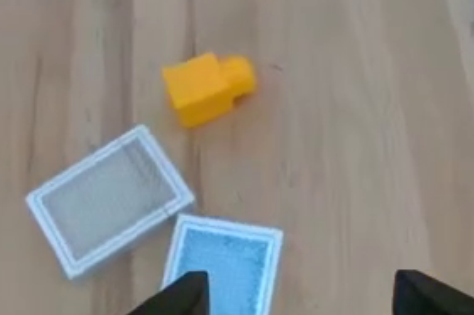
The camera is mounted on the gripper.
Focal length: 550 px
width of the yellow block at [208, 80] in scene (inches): 1.6
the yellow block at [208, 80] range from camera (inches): 13.9
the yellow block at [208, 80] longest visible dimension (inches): 2.3
